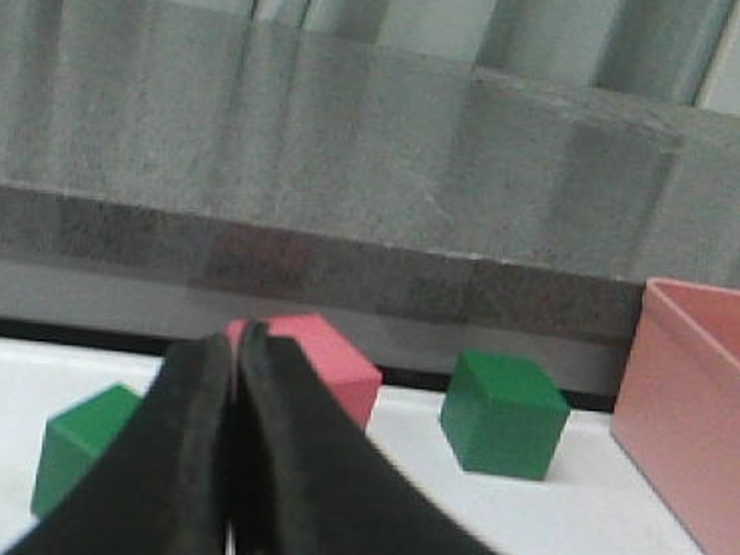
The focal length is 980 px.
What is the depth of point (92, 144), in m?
0.616
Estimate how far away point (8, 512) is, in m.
0.443
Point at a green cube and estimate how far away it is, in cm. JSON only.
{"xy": [503, 414], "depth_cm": 53.3}
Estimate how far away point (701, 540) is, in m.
0.522
